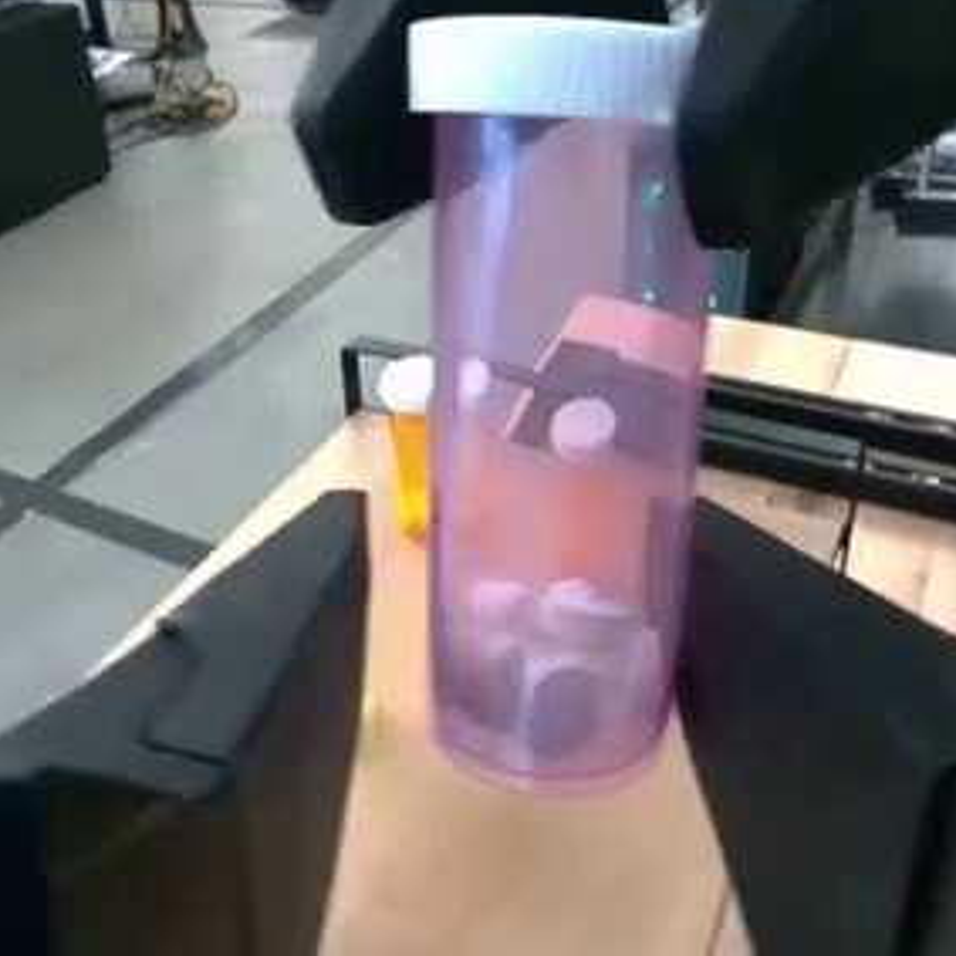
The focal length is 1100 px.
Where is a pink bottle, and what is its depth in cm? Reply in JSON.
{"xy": [552, 400], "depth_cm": 8.8}
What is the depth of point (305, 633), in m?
0.074
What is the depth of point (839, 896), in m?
0.070
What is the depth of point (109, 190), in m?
3.428
